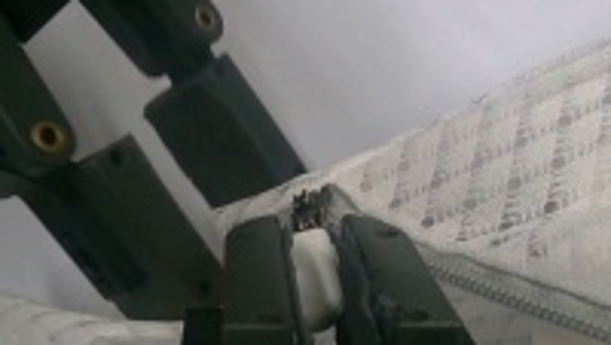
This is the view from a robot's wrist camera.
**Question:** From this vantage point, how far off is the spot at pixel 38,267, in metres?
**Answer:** 0.172 meters

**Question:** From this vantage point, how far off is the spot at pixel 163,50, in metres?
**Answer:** 0.142 meters

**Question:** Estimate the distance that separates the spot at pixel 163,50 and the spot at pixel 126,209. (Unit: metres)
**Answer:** 0.037 meters

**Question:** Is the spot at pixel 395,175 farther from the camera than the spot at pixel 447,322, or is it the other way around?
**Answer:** the spot at pixel 395,175

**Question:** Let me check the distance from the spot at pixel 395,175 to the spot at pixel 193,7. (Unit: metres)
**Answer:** 0.073 meters

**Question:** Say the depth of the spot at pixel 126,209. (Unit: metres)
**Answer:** 0.124 meters

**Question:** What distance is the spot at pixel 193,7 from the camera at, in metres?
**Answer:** 0.136 meters

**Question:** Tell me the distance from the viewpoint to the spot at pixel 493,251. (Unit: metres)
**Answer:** 0.159 meters

